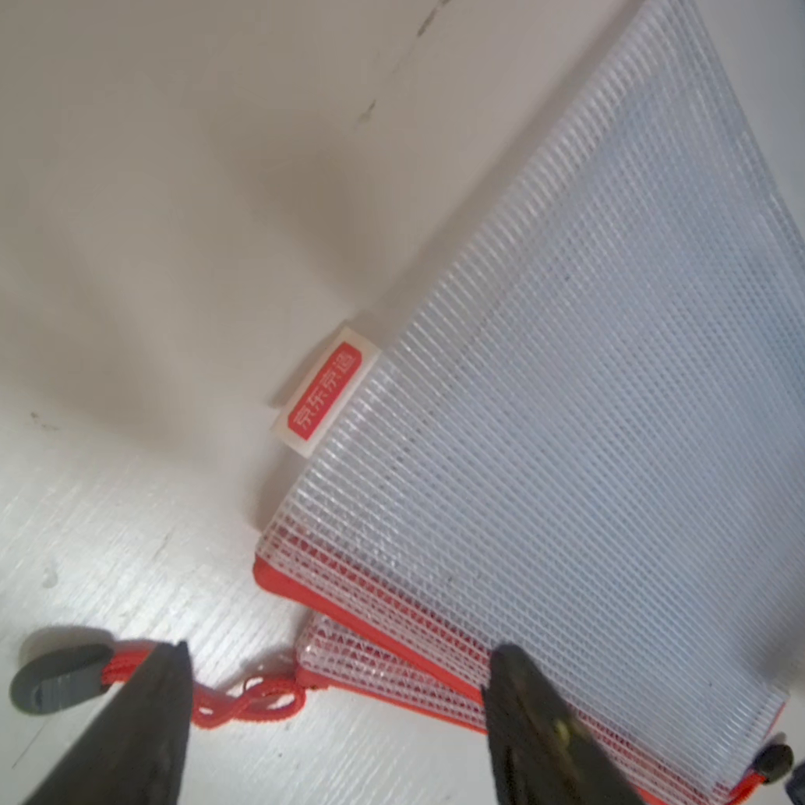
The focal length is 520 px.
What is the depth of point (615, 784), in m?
0.064
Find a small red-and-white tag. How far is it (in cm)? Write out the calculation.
Location: (329, 385)
Endpoints: (287, 444), (361, 336)
Size in pixels = √((361 - 287)² + (444 - 336)²) = 131 px
True size ≈ 3.1 cm
Distance = focal length × true size / size in pixels = 520 × 3.1 / 131 = 12.3 cm
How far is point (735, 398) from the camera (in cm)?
17.8
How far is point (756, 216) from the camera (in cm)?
16.1
